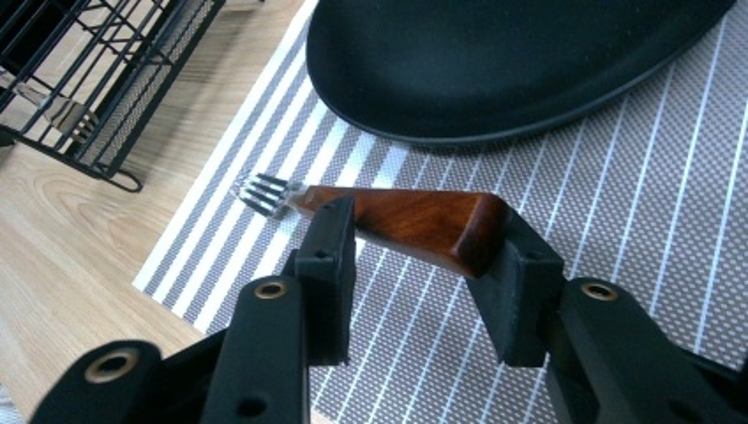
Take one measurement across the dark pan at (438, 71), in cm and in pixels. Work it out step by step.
Real size ≈ 16.1 cm
Edge pixels: (309, 72), (653, 72)
Size in pixels = 653 - 309 = 344 px
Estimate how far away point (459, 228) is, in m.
0.08
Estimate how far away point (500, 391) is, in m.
0.14
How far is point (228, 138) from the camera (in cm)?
27.4
